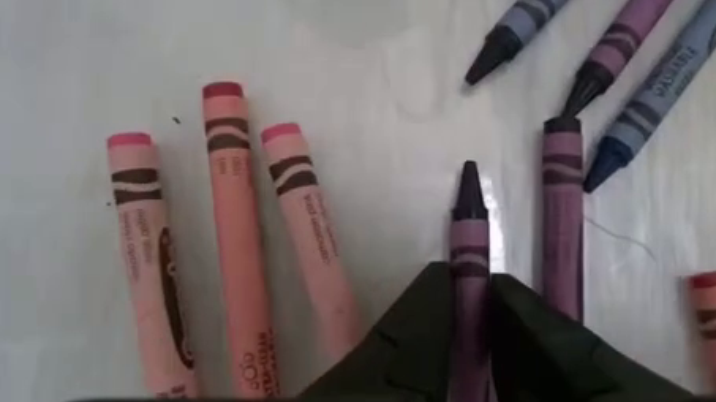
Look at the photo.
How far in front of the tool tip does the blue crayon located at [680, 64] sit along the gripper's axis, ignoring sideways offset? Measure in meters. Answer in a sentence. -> Only counting the approach direction, the blue crayon located at [680, 64] is forward of the fingertip plane by 0.032 meters.
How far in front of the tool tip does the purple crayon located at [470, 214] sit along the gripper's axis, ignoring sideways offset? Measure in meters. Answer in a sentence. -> Only counting the approach direction, the purple crayon located at [470, 214] is forward of the fingertip plane by 0.011 meters.
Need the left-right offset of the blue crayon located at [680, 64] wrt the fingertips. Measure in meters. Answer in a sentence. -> To line the gripper up with the blue crayon located at [680, 64], it needs to move 0.052 meters to the right.
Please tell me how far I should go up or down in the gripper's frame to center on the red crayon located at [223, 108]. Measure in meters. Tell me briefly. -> Move 0.037 meters up.
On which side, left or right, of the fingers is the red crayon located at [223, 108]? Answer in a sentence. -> Relative to the end effector, the red crayon located at [223, 108] falls on the left.
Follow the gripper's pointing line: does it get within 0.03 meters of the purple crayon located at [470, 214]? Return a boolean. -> True
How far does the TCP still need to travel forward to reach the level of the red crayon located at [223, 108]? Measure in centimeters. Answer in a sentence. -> Counting only the direction the gripper points, the red crayon located at [223, 108] is ahead of the jaw tips by 1.4 centimeters.
